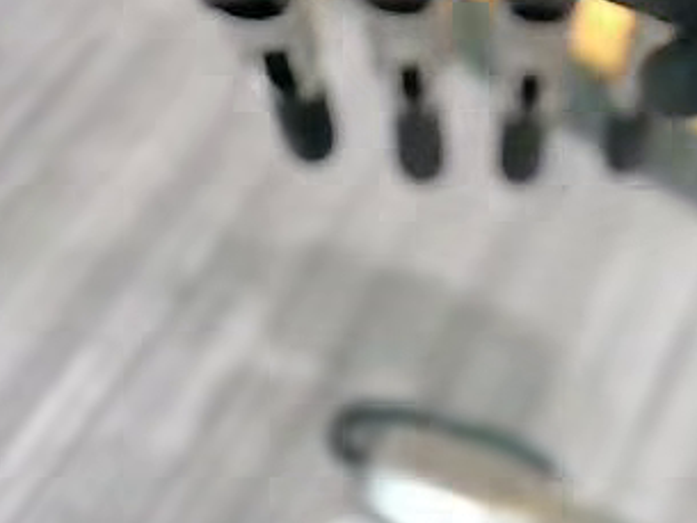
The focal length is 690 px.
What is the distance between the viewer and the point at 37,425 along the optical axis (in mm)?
519

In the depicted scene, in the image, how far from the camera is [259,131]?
0.60 meters

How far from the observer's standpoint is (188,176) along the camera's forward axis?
583 millimetres

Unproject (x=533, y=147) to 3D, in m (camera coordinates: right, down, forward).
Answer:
(0.048, -0.029, 0.177)

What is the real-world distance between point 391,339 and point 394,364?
0.066 feet

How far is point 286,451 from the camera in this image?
0.51 m

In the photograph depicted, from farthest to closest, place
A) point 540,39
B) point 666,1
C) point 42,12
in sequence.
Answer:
point 42,12 → point 540,39 → point 666,1

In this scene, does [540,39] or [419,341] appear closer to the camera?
[540,39]

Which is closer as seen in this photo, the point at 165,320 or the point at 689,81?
the point at 689,81

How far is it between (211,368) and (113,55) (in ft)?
0.92

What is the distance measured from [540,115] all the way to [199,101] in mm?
479

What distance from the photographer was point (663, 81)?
0.07m

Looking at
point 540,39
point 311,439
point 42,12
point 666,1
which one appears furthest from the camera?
point 42,12

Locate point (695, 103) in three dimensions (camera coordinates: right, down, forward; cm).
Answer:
(3.6, -1.6, 6.9)

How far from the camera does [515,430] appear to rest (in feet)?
1.71

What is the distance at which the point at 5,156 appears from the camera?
58.8cm

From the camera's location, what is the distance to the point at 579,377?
0.53 meters

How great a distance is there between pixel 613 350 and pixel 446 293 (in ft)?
0.48

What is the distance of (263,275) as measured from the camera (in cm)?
55.7

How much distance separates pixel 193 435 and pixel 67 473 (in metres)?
0.09

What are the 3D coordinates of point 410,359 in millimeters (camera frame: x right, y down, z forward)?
(50, 78, 537)

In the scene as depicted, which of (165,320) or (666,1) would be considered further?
(165,320)

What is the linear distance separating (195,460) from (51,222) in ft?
0.71
